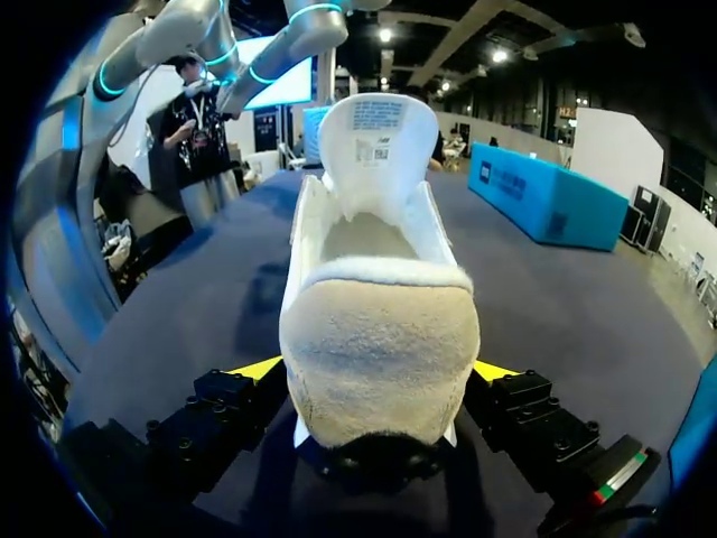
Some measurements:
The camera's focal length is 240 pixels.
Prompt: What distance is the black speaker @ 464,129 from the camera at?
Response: 213.5 inches.

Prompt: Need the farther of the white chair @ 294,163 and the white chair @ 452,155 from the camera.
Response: The white chair @ 452,155.

